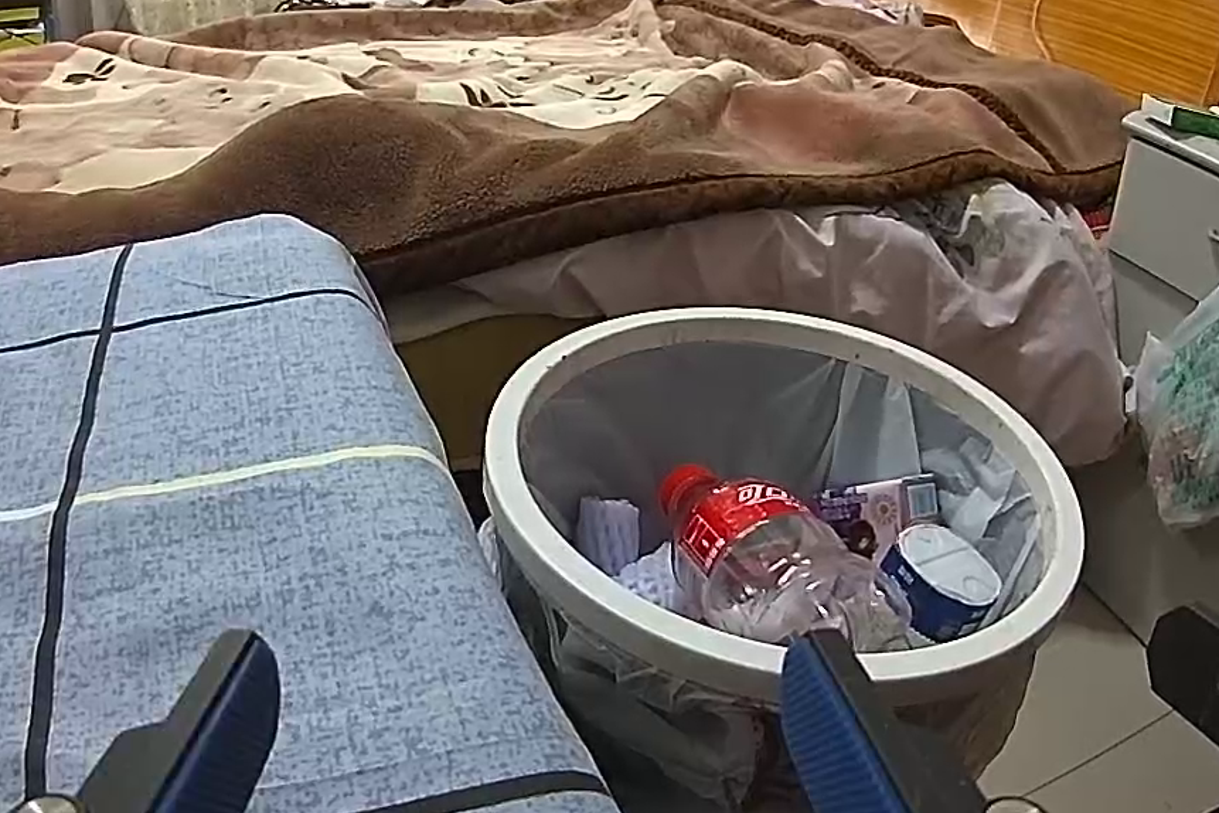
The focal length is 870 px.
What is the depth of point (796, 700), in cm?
10.7
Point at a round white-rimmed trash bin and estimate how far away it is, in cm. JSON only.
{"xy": [802, 401], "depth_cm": 42.4}
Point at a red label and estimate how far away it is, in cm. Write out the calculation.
Position in the image: (731, 510)
Endpoints: (682, 548), (778, 487)
Size in pixels = sqrt((778 - 682)^2 + (548 - 487)^2) = 114 px
Actual size: about 4.5 cm
Distance from the camera = focal length * actual size / size in pixels = 870 * 4.5 / 114 = 34.3 cm
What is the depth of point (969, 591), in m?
0.29
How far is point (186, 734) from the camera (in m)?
0.09
